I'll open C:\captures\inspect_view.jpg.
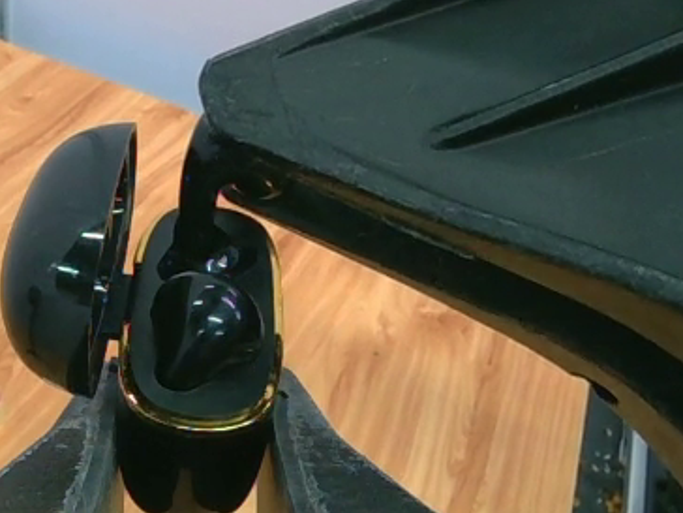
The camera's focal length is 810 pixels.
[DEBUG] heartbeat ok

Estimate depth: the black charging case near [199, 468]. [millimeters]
Roughly 105 mm.
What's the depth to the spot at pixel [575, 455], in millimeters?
Roughly 579 mm.
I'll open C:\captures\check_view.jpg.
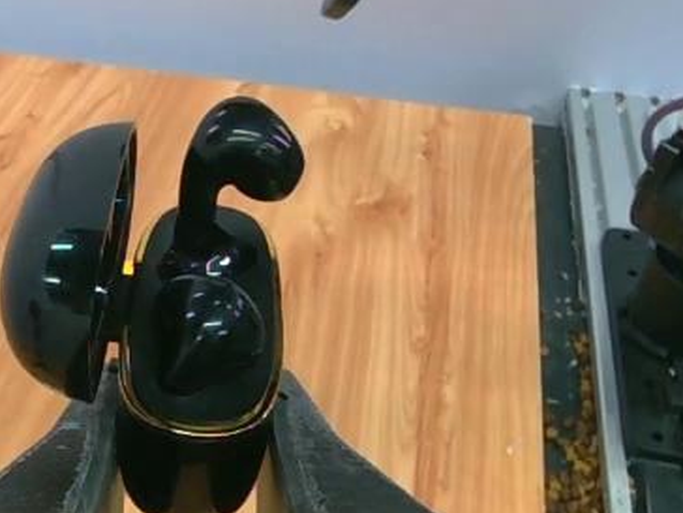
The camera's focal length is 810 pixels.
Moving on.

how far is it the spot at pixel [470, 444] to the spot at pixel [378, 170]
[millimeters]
Roughly 269 mm.
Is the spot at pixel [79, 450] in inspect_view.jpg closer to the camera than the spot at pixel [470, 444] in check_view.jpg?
Yes.
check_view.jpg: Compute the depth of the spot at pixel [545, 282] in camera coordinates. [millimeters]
Roughly 599 mm.
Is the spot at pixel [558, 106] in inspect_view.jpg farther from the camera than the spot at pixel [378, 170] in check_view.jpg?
No.
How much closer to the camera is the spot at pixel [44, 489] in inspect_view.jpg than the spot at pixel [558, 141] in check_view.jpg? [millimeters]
673 mm.
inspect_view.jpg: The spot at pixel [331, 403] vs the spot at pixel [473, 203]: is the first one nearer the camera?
No.
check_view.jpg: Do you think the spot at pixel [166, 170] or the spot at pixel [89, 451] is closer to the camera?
The spot at pixel [89, 451].
